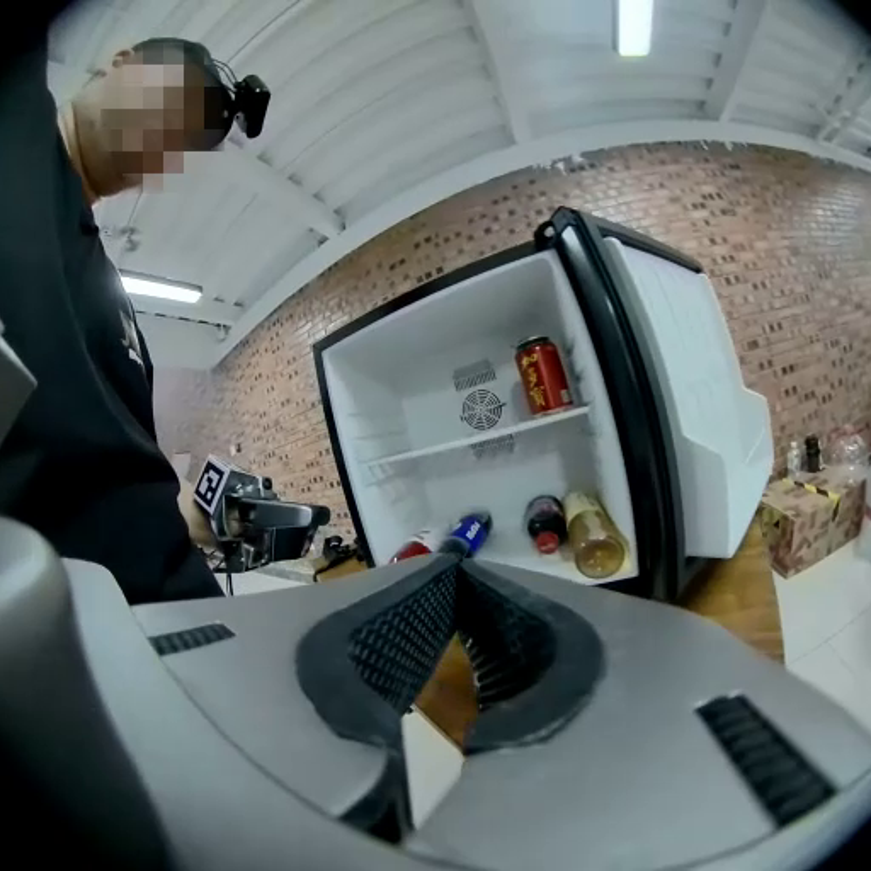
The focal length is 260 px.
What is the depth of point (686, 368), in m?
0.305
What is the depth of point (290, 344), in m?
2.026
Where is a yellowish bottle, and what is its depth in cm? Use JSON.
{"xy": [596, 545], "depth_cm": 31.2}
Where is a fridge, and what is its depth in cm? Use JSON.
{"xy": [434, 431], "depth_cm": 63.3}
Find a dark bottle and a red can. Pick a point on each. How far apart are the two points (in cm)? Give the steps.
Dark bottle: at (543, 518), depth: about 43.7 cm
Red can: at (536, 354), depth: about 40.8 cm
Offset across the image: about 28.4 cm
Depth offset = 43.7 - 40.8 = 2.9 cm
Distance = sqrt(offset across the image^2 + depth offset^2) = sqrt(28.4^2 + 2.9^2) = 28.5 cm
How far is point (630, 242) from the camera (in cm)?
30.0
